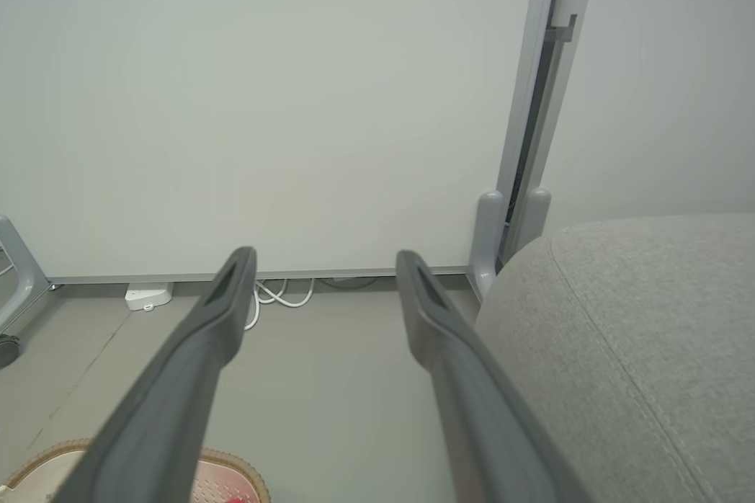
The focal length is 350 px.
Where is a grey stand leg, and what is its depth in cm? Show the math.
Pixel: (490, 217)
Endpoints: (477, 297), (494, 191)
Apparent size = √((494 − 477)² + (297 − 191)²) = 107 px
Real size ≈ 19.7 cm
Depth = focal length × real size / apparent size = 350 × 19.7 / 107 = 64.4 cm
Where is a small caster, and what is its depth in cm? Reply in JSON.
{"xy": [3, 350], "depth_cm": 66.7}
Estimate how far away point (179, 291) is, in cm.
82.4
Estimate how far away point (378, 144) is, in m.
0.567
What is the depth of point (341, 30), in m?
0.480
